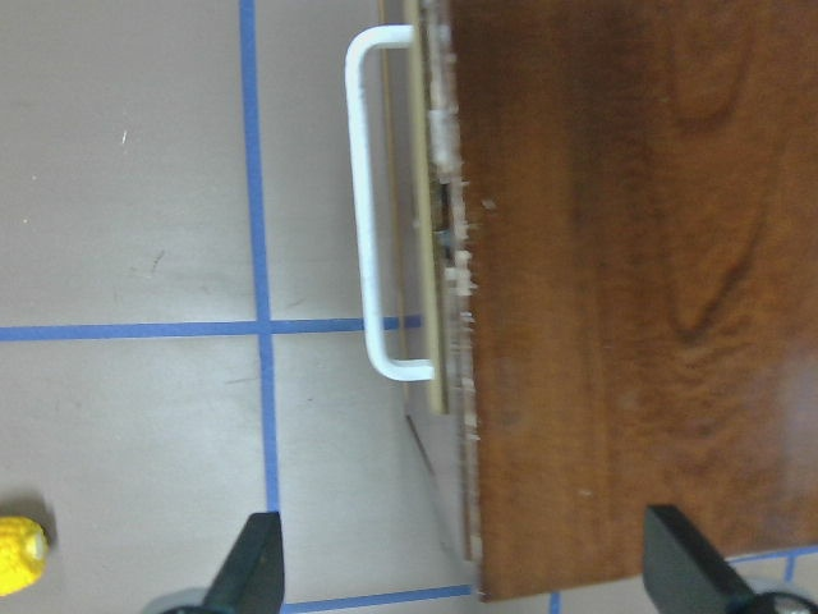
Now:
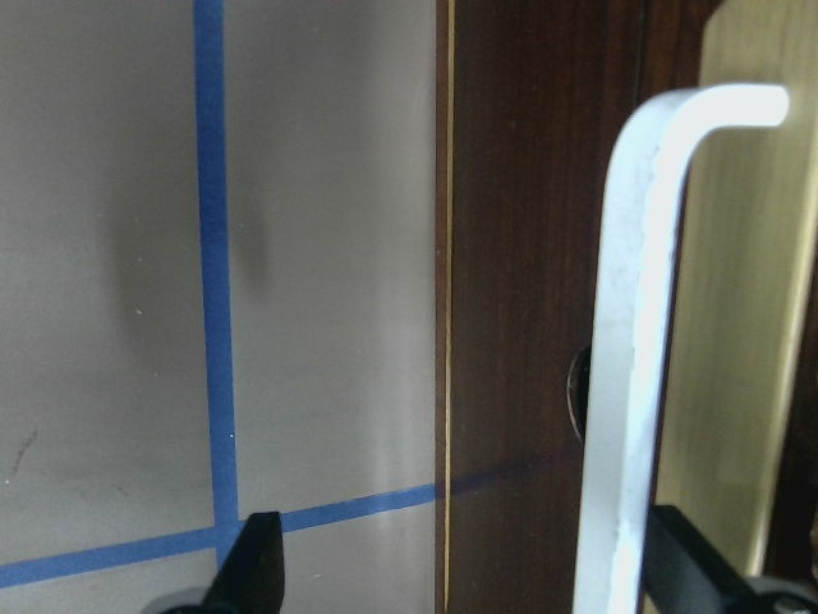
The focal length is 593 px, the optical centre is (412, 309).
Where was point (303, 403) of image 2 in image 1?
[329, 251]
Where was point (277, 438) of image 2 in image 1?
[313, 273]
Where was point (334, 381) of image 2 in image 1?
[348, 238]
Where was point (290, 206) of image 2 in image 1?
[314, 122]
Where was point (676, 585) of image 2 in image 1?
on the gripper
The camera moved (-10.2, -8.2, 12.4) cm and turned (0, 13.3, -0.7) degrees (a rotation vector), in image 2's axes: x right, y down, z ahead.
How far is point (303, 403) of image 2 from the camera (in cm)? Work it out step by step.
Same point in image 1: (329, 251)
Lens distortion: small
With the camera's turn undone = (329, 251) rotated by (0, -13.3, 0.7) degrees = (182, 245)
Disparity in y = 245 - 403 = -158 px
Pixels from centre = 245 - 309 = -64 px
Depth = (focal length × move down - pixels from centre × move ahead) / disparity = (593 × (-8.2) - (-64) × 12.4) / (-158) = (-4862.6 - (-793.6)) / (-158) = -4069 / (-158) = 25.8 cm
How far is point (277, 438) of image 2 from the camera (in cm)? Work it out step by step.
Same point in image 1: (313, 273)
Lens distortion: small
With the camera's turn undone = (313, 273) rotated by (0, -13.3, 0.7) degrees = (163, 268)
Disparity in y = 268 - 438 = -170 px
Pixels from centre = 268 - 309 = -41 px
Depth = (focal length × move down - pixels from centre × move ahead) / disparity = (593 × (-8.2) - (-41) × 12.4) / (-170) = (-4862.6 - (-508.4)) / (-170) = -4354.2 / (-170) = 25.6 cm
